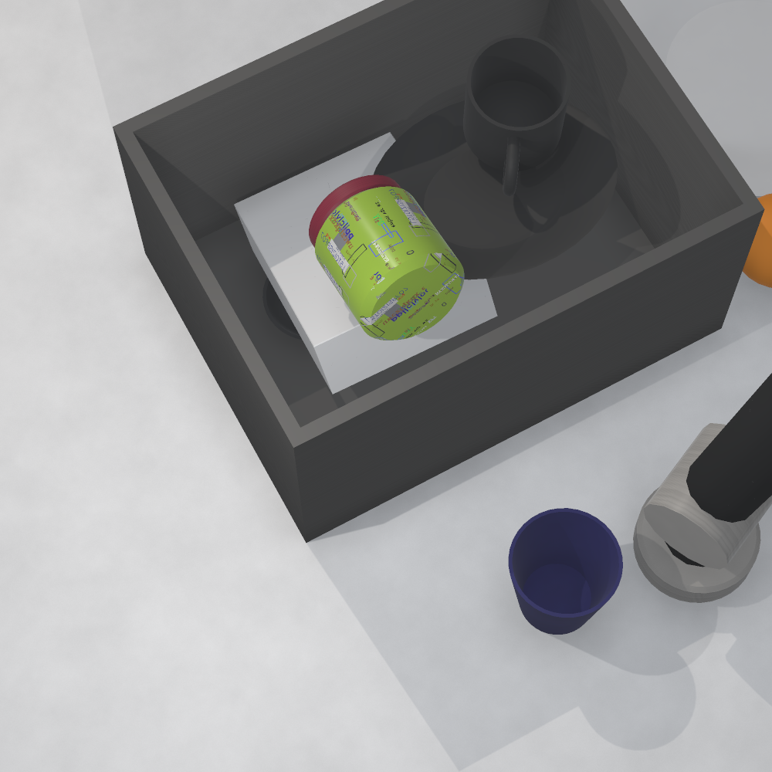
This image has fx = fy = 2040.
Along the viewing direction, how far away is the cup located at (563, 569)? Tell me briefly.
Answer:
About 5ft.
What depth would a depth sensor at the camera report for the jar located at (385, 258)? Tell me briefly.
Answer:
Close to 5ft.
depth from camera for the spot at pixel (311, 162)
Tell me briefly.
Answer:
Maybe 6ft.
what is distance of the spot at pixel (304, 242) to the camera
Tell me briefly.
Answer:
5ft from the camera.
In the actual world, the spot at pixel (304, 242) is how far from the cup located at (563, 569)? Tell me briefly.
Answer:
Around 1ft.
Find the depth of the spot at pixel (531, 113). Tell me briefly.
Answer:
Somewhere near 5ft.
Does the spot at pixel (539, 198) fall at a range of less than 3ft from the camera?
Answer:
no
